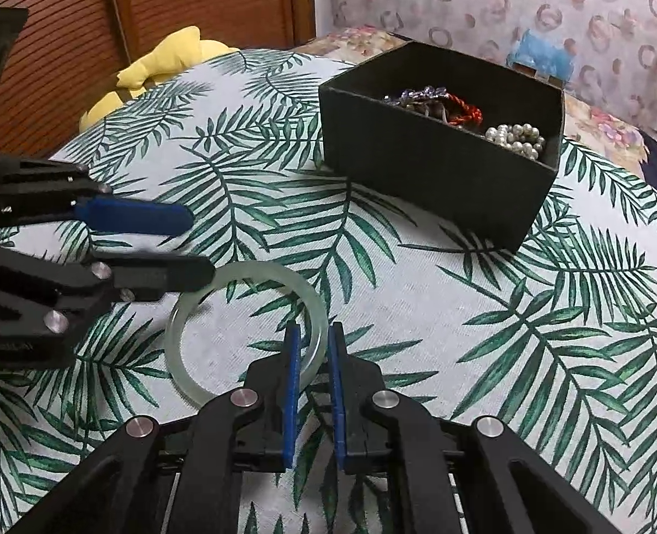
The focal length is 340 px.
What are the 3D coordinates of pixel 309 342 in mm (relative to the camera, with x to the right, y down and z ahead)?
(-7, 31, 136)

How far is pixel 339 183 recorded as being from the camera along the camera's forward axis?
19.7 centimetres

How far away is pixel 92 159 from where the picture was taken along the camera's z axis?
0.790ft

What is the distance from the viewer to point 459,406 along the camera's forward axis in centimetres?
11.9

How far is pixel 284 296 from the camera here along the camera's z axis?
15.3 centimetres

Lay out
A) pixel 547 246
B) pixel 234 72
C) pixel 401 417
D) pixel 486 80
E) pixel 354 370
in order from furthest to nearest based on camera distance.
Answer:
pixel 234 72
pixel 486 80
pixel 547 246
pixel 354 370
pixel 401 417

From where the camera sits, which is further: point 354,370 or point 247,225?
point 247,225

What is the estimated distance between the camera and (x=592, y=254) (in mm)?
158

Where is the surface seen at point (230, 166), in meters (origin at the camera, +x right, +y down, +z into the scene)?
(-0.066, -0.067, 0.213)

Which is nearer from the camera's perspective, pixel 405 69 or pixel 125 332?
pixel 125 332

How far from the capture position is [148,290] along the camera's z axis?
11.2cm

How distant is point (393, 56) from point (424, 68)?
3.7 centimetres

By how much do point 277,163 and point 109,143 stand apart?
18.6cm

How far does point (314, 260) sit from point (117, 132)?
26.0cm

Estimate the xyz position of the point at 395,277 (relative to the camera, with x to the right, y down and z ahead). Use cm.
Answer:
(3.1, 0.5, 15.7)

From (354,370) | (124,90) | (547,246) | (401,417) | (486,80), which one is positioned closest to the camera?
(401,417)

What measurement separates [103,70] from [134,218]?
2.943ft

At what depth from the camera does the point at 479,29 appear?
1446mm

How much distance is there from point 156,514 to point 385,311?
0.118 metres

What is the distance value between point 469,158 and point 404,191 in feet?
0.154

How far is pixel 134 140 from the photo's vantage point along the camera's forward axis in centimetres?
25.0

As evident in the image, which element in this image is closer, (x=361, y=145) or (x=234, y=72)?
(x=361, y=145)

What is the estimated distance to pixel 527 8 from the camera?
1.191m
